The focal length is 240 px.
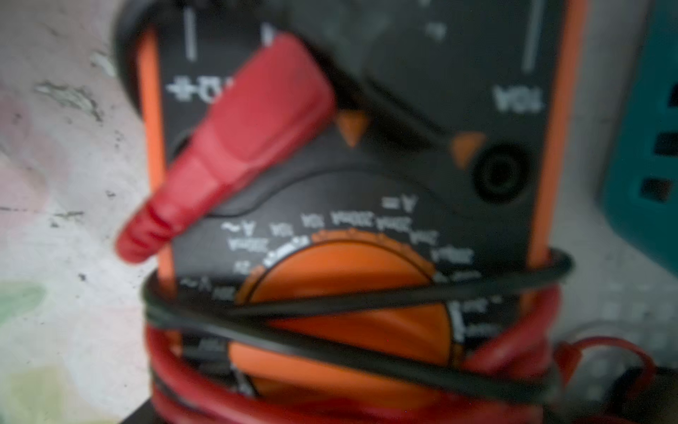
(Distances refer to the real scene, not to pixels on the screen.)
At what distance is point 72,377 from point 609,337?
22.3 centimetres

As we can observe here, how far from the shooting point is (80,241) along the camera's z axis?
0.088 meters

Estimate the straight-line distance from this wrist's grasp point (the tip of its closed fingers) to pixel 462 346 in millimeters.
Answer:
59

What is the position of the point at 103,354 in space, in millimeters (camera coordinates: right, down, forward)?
(-99, 58, 101)

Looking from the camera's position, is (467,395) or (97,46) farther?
(97,46)

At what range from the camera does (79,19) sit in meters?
0.071

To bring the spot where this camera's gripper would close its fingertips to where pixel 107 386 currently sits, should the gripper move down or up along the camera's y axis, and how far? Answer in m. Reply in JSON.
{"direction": "down", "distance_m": 0.024}

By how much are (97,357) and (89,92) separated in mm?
100

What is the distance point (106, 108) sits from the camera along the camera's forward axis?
0.252 feet

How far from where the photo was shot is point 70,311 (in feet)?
0.314

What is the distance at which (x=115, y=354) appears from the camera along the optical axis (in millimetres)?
101

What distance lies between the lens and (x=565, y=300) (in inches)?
3.62

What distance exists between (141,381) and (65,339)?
0.035 metres

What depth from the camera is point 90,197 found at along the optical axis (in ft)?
0.276

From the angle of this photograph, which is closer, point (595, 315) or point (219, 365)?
point (219, 365)

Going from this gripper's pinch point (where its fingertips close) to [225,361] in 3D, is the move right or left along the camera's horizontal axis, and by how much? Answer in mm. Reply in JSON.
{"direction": "left", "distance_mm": 23}

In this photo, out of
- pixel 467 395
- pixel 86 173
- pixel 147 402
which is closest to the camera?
pixel 467 395

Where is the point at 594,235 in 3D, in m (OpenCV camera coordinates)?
(0.093, 0.010, 0.085)

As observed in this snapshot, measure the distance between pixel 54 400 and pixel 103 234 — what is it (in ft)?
0.280

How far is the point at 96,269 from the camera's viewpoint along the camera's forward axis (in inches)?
3.59

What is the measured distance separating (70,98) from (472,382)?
0.426ft

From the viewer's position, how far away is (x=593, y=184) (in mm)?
81

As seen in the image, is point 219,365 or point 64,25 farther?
point 64,25

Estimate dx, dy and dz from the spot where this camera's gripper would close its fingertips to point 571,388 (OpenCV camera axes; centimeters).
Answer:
(10.0, 2.2, 0.6)

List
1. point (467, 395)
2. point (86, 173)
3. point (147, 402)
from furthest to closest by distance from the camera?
point (86, 173), point (147, 402), point (467, 395)

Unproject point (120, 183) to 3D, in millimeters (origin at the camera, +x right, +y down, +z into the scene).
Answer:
(-75, -8, 83)
